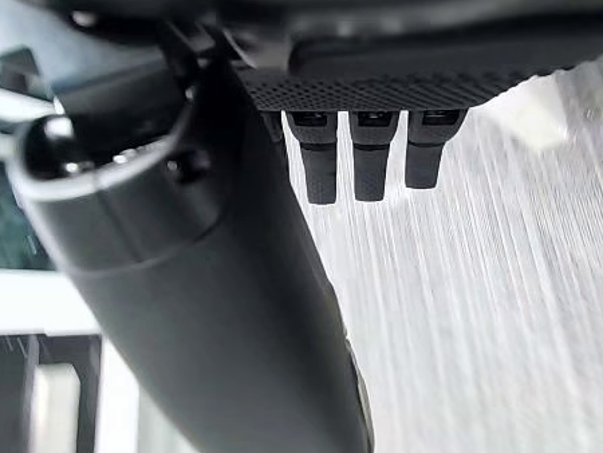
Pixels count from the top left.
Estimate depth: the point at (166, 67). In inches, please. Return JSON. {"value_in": 2.0}
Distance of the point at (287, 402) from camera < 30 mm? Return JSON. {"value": false}
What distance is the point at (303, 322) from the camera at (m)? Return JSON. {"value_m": 0.066}
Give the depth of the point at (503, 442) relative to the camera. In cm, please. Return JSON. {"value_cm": 59.8}
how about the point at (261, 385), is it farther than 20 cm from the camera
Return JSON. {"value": false}
